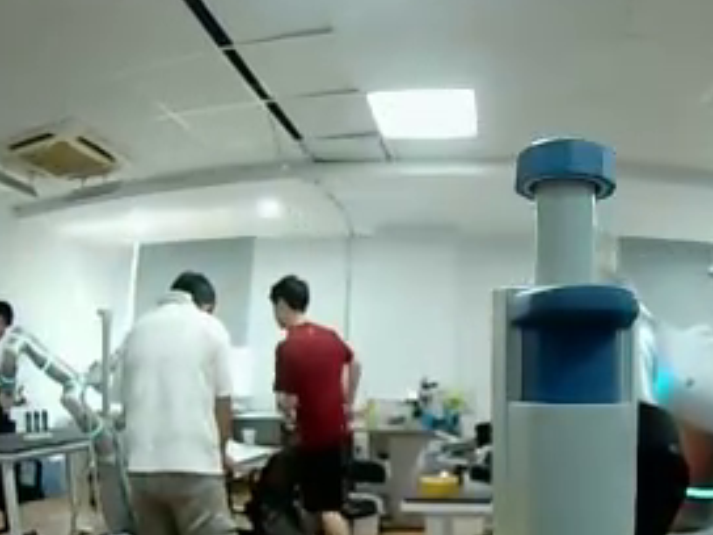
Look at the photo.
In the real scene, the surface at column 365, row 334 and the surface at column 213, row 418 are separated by 3.53 meters, point to point.
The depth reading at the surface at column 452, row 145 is 3.72 meters.
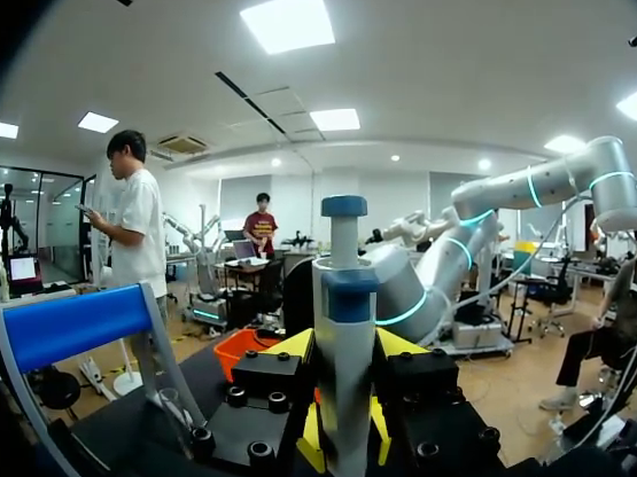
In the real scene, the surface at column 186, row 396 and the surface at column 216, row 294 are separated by 2.71 meters, point to point.
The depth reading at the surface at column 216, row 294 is 2.78 meters.
